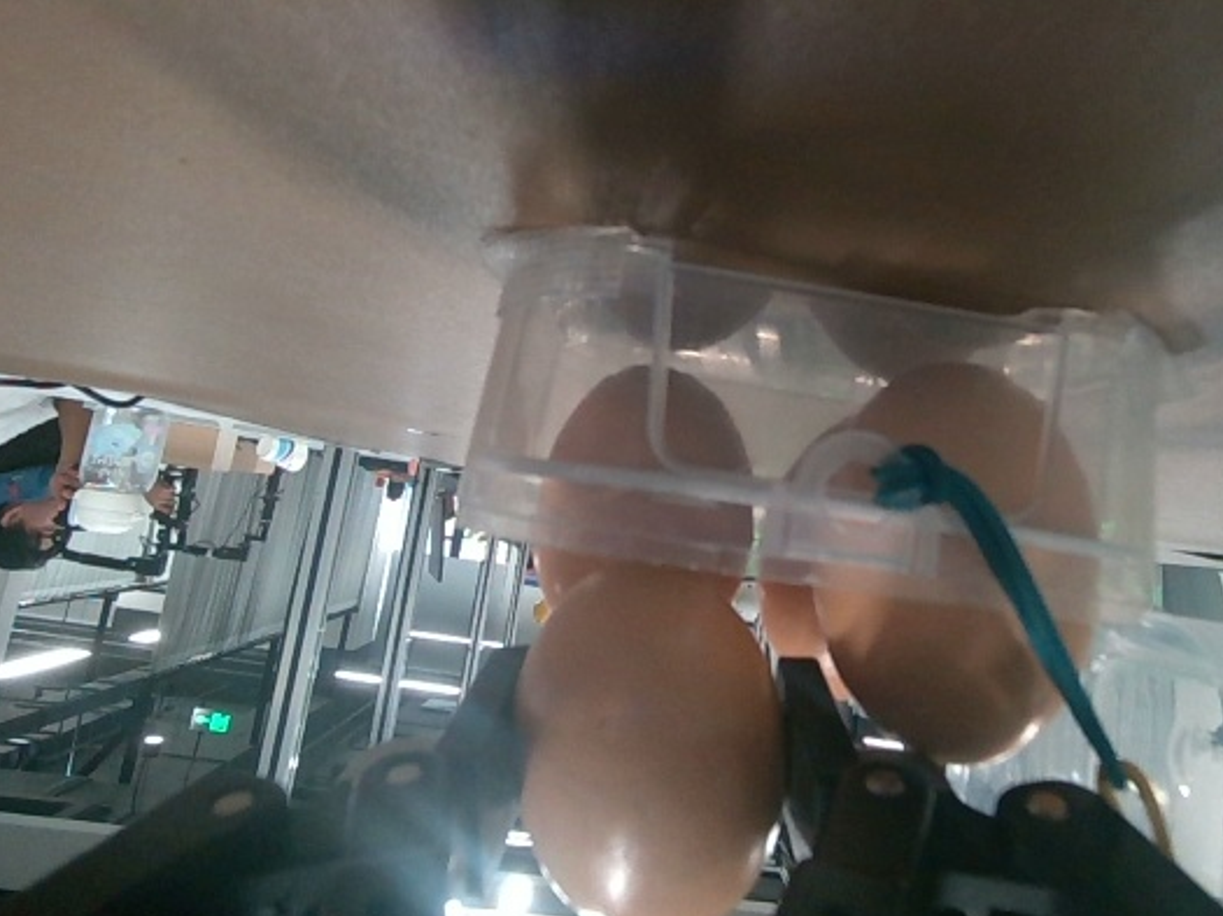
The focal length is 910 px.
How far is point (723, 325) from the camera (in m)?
0.120
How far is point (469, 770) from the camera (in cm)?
12.1
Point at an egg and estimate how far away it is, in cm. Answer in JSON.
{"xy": [648, 707], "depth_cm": 12.7}
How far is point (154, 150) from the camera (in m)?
0.107
